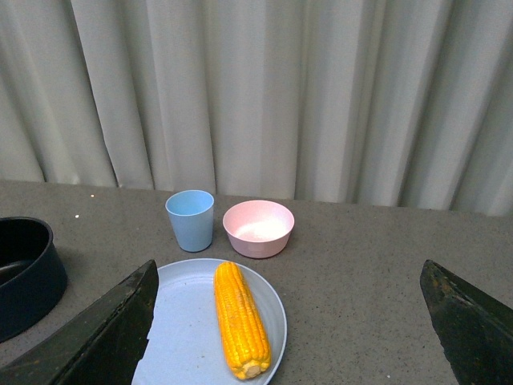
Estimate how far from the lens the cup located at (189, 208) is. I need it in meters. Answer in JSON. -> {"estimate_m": 0.551}
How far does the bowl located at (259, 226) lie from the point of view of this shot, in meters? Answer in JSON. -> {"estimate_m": 0.587}
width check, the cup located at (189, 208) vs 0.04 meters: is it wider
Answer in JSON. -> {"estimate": true}
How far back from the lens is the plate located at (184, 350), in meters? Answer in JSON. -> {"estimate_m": 0.378}
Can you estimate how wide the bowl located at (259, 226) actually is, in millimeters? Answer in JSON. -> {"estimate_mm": 113}
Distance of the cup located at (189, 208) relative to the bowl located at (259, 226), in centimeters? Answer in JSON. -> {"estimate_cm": 13.1}
